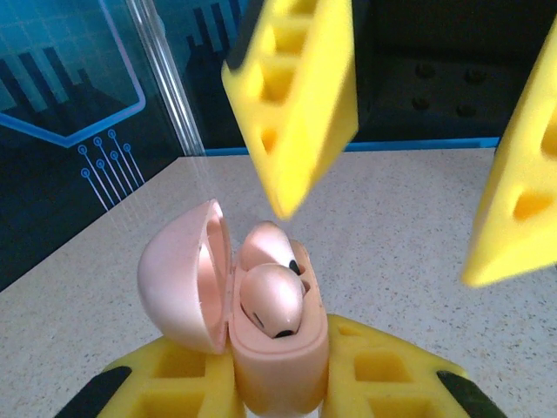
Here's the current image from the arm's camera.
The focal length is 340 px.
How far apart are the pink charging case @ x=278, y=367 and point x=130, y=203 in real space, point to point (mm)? ~692 mm
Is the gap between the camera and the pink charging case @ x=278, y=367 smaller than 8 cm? yes
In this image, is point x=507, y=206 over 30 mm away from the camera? yes
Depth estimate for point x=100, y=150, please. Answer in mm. ~660 mm
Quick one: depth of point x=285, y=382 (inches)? ~2.4 in
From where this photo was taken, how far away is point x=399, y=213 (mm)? ~458 mm
